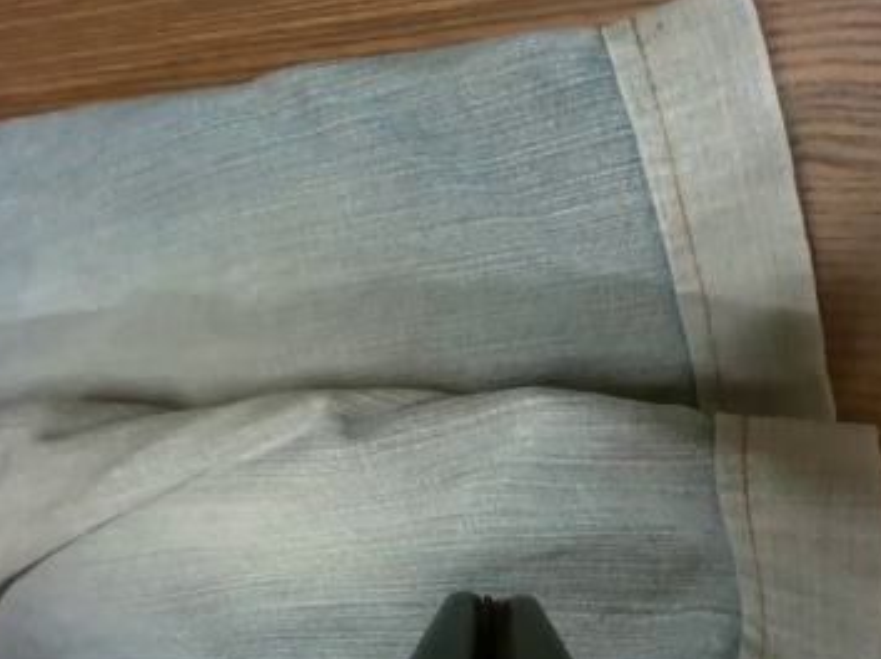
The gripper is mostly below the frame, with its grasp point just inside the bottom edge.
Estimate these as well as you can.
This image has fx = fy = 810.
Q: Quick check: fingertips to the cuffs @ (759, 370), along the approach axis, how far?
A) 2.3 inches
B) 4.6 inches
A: B
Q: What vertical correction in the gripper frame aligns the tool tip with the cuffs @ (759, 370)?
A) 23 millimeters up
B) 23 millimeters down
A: B
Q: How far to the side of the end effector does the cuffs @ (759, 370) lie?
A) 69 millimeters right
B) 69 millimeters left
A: A
